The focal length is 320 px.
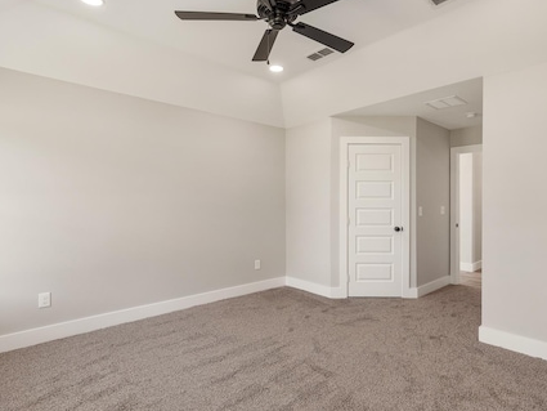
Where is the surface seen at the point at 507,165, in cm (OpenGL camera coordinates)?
(207, 35, -266)

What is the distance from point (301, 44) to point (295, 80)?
3.08 feet

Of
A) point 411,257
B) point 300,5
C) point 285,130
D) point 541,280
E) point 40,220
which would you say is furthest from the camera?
point 285,130

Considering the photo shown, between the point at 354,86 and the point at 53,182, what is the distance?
10.5 feet

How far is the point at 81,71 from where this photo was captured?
3.26 meters

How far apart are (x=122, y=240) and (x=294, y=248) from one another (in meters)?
2.32

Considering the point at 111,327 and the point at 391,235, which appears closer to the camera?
the point at 111,327

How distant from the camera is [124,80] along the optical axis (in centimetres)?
348

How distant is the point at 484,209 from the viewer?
110 inches

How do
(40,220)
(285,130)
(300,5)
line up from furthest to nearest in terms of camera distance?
1. (285,130)
2. (40,220)
3. (300,5)

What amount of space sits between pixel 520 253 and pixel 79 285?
410 centimetres

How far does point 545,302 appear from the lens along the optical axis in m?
2.46

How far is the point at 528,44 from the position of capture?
2362 mm

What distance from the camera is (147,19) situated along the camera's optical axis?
2845 millimetres

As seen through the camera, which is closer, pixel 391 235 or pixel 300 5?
pixel 300 5

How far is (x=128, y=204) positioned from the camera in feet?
11.9

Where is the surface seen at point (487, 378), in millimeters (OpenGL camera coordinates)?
(1562, -1255, -2209)

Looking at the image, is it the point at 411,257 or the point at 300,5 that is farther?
the point at 411,257

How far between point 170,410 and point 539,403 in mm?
2317

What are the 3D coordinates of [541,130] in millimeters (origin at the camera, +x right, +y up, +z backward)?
(2210, 613, -2463)

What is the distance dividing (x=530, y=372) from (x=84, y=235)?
4055 millimetres

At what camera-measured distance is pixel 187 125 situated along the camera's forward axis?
13.2 ft

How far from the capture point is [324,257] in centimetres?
445
